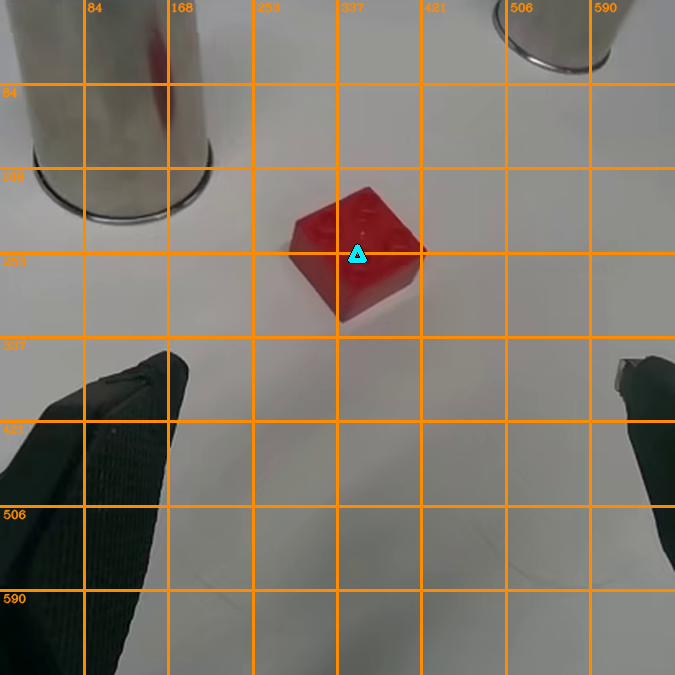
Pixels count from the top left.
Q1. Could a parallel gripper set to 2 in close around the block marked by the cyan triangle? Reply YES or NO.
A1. YES

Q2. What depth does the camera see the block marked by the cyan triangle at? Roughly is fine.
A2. 8 in

